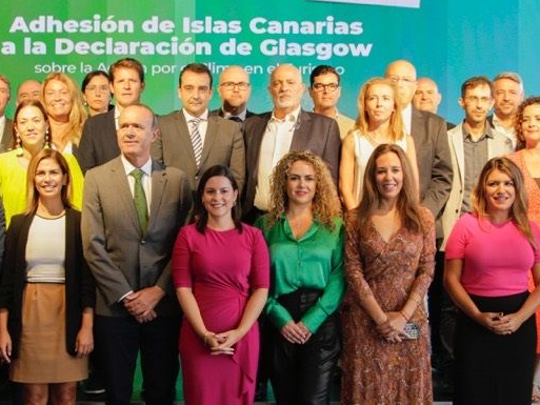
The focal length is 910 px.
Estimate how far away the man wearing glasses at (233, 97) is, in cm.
535.9
